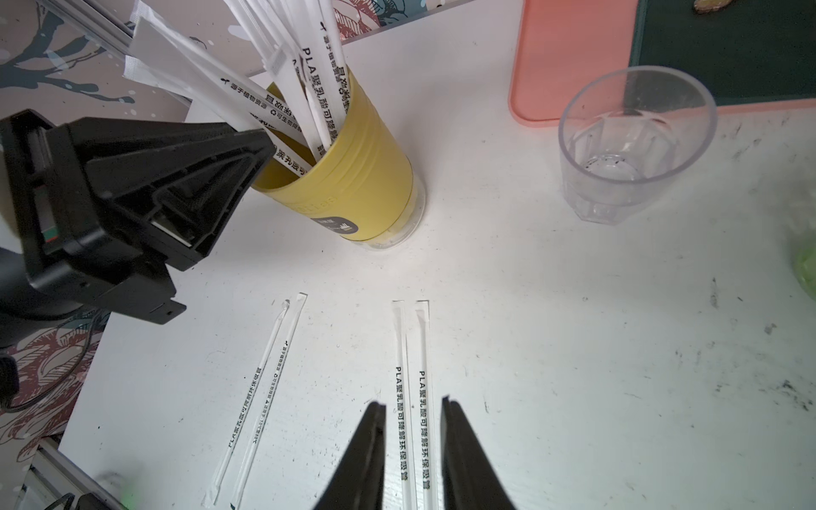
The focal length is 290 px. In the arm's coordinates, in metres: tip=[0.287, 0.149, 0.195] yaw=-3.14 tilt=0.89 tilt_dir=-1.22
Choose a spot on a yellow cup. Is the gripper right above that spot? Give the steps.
Yellow cup: pixel (361, 192)
Spot straight below the gripper: (491, 385)
Offset right in the image ~ -0.077 m
Offset up in the image ~ 0.139 m
Image right, in the arm's axes = (cos(yaw), sin(yaw)) = (cos(-3.14), sin(-3.14)) = (-1.000, -0.002)
Image up, in the arm's axes = (-sin(yaw), cos(yaw)) = (0.002, -1.000)
Move = offset right * image right + offset up * image up = -0.077 * (-1.000, -0.002) + 0.139 * (0.002, -1.000) = (0.077, -0.139) m
Target = tip + move = (0.287, 0.149) + (0.077, -0.139) = (0.364, 0.010) m
Length of the move = sqrt(0.077**2 + (-0.139)**2) = 0.159 m
Lined up (within 0.02 m)? 0.159 >= 0.02, so no
